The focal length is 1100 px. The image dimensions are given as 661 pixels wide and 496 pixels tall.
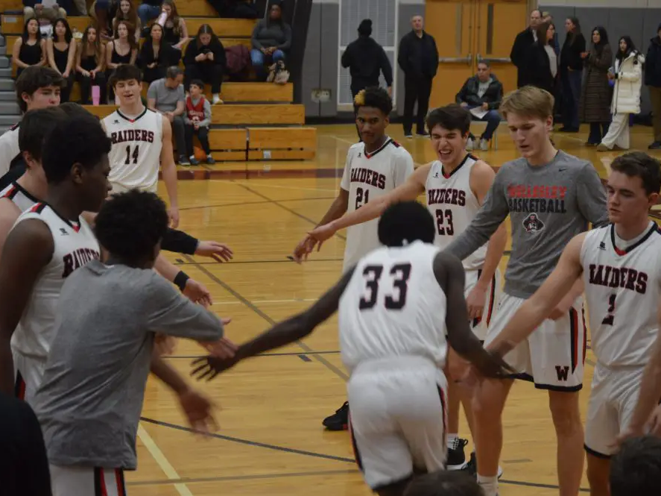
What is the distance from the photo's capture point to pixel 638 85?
72.5 ft

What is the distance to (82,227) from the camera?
429cm

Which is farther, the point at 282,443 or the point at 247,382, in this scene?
the point at 247,382

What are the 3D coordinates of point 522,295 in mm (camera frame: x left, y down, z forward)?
(-969, 241, 5562)

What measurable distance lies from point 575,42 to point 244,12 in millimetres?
7191

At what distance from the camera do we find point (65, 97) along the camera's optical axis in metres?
19.1

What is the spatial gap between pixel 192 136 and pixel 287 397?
12.3m

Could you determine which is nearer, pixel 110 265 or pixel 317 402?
pixel 110 265

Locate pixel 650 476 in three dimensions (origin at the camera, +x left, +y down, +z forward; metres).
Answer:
(-0.90, 0.64, 3.10)

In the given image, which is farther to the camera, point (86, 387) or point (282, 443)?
point (282, 443)

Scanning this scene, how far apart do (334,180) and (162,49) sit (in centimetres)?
428

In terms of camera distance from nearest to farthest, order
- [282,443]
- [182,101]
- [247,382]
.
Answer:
1. [282,443]
2. [247,382]
3. [182,101]

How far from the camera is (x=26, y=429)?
282cm

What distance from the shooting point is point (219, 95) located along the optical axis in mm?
20626

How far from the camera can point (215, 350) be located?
428 cm

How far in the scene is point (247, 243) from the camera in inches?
512

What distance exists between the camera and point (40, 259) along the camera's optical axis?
13.3ft

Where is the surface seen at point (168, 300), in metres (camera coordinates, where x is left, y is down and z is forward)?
(0.55, 0.18, 3.73)

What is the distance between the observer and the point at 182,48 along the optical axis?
21121 mm

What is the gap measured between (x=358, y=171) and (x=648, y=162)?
2831mm

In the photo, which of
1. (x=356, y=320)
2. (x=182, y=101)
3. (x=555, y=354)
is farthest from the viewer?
(x=182, y=101)

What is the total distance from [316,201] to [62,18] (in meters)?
6.57

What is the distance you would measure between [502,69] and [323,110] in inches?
187
